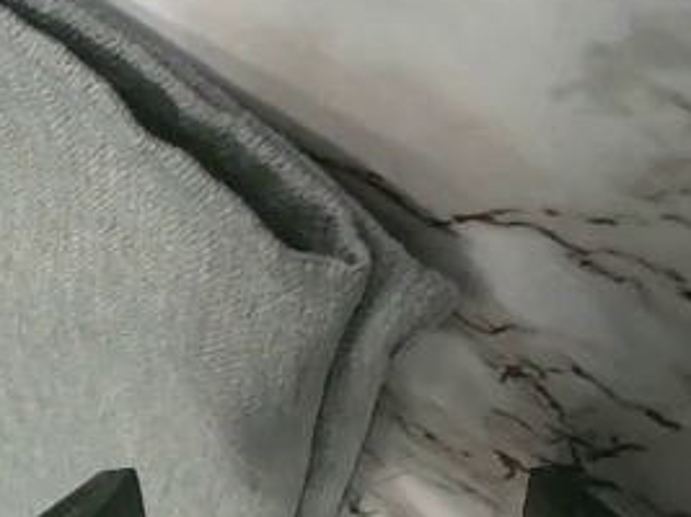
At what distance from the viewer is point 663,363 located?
4.83 inches

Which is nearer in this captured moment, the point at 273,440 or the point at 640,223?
the point at 640,223

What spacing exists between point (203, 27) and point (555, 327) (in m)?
0.062

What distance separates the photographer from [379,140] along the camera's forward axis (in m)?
0.133

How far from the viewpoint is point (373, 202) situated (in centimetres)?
14.0

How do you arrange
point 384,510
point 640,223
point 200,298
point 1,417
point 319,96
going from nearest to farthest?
point 640,223 < point 319,96 < point 200,298 < point 384,510 < point 1,417

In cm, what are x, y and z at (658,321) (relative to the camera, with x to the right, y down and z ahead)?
(3.7, 0.8, 12.0)

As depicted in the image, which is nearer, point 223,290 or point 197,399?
point 223,290

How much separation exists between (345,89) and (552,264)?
0.034 m

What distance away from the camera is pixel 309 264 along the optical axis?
0.435 feet

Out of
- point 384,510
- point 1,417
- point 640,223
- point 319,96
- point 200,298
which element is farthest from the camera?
point 1,417

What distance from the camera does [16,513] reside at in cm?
28.8

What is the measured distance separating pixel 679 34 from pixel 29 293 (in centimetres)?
14.5

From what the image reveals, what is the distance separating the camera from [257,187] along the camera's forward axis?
0.141 metres

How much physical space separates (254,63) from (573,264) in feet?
0.165

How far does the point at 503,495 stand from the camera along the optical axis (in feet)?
0.511

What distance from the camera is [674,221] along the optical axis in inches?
4.39

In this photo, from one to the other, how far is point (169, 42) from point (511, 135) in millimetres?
55

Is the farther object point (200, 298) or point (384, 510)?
point (384, 510)

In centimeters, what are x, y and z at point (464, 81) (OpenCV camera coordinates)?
(1.4, -2.0, 11.9)

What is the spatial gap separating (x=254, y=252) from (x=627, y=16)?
0.195ft

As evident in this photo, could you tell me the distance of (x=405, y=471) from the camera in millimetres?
169

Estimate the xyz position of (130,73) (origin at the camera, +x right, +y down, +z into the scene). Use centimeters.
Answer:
(-3.1, -2.6, 15.1)
